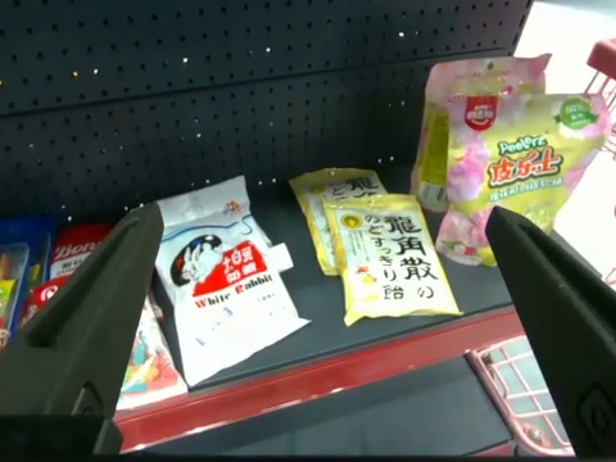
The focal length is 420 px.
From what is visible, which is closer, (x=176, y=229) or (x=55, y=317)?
(x=55, y=317)

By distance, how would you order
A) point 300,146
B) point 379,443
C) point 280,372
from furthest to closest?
point 379,443, point 300,146, point 280,372

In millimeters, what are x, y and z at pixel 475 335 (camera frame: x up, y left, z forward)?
(-125, -199, 504)

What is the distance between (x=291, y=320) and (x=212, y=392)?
0.362 ft

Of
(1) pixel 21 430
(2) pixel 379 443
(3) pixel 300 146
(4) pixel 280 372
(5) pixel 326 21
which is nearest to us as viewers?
(1) pixel 21 430

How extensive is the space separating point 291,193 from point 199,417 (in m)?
0.330

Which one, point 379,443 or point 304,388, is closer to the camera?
point 304,388

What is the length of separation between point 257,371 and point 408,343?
0.171 m

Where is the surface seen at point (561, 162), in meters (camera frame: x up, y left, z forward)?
(0.076, -0.279, 0.473)

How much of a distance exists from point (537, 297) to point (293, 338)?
373mm

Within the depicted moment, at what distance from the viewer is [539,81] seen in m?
0.539

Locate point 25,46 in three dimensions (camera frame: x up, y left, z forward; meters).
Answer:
(0.192, 0.295, 0.432)

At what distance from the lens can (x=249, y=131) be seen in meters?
0.576

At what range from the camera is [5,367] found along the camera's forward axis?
70mm

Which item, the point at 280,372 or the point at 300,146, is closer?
the point at 280,372

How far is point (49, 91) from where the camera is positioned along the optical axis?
1.526ft

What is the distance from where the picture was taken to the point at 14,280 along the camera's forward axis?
0.468 m

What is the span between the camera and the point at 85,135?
508 mm

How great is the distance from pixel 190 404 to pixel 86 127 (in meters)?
0.346

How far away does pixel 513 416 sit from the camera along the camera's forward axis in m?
0.800

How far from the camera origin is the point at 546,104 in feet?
1.512

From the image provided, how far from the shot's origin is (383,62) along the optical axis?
1.892ft

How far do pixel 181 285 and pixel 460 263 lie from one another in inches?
13.58
